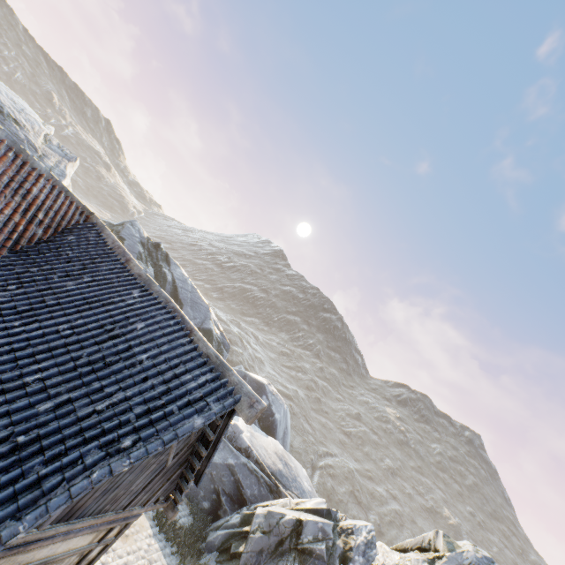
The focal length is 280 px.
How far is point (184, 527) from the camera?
10.9 metres

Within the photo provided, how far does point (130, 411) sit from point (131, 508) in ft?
8.41

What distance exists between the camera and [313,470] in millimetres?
37531

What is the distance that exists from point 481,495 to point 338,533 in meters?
95.1

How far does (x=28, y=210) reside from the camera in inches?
264

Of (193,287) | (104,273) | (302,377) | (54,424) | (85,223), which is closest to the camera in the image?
(54,424)

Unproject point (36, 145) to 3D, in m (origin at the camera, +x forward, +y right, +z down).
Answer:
(18.75, -16.32, -9.11)

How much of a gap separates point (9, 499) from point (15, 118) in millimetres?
24236

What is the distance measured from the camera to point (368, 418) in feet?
234

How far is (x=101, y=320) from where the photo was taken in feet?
17.4

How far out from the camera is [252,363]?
48688mm

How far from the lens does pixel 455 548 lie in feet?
32.4

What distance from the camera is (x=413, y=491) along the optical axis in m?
54.7

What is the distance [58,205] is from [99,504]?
7050 millimetres

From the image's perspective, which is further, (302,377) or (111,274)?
(302,377)

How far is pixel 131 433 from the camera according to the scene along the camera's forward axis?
3.80m

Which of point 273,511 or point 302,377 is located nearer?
point 273,511

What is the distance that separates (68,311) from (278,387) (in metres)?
48.0

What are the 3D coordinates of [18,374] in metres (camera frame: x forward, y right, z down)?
(4.04, -3.76, 1.32)

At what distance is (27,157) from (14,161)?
1.10ft

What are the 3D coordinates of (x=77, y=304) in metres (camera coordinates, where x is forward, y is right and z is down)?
(5.45, -3.96, 0.42)

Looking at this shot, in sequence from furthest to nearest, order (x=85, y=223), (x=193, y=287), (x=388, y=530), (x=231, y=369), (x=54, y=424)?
(x=388, y=530) > (x=193, y=287) > (x=85, y=223) > (x=231, y=369) > (x=54, y=424)

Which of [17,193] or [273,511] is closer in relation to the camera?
[17,193]
